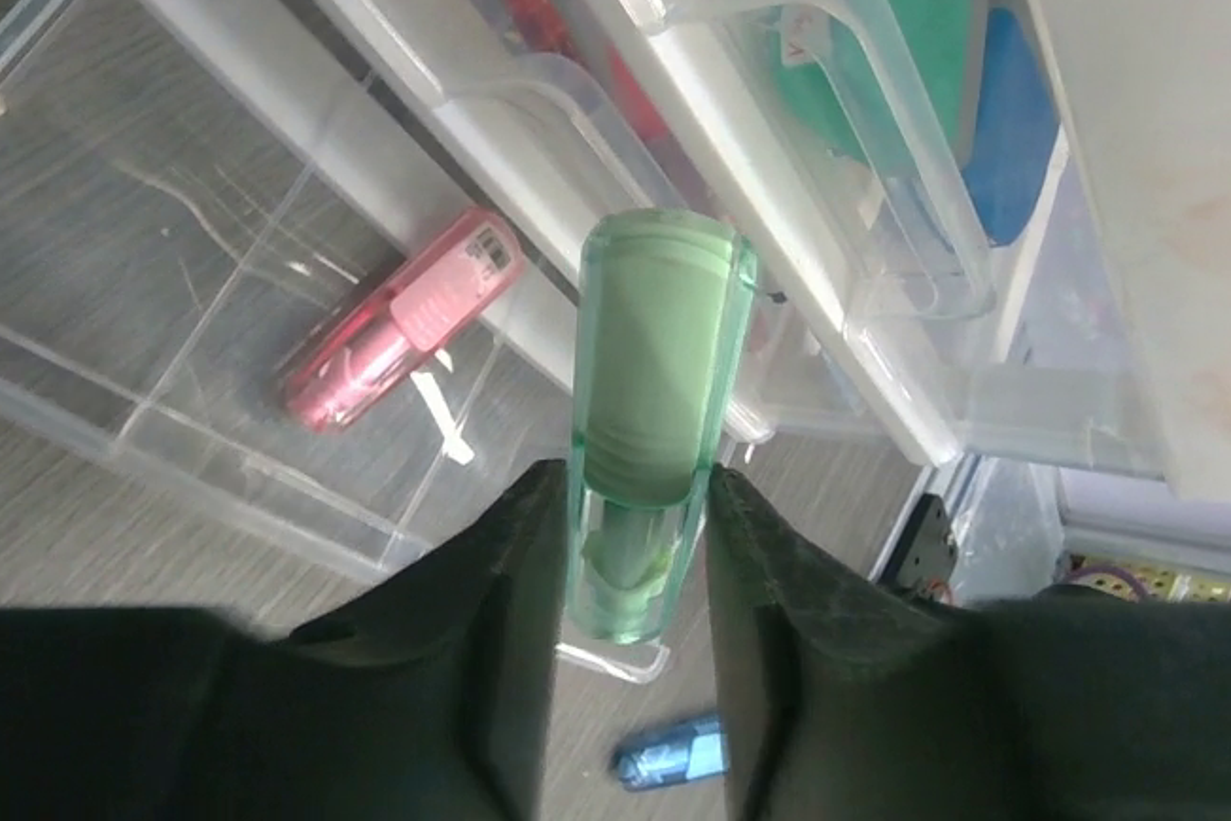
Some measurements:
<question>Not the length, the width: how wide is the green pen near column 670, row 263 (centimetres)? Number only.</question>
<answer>2.4</answer>
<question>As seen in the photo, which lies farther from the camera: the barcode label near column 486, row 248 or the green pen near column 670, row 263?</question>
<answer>barcode label</answer>
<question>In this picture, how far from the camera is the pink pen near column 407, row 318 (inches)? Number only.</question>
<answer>9.2</answer>
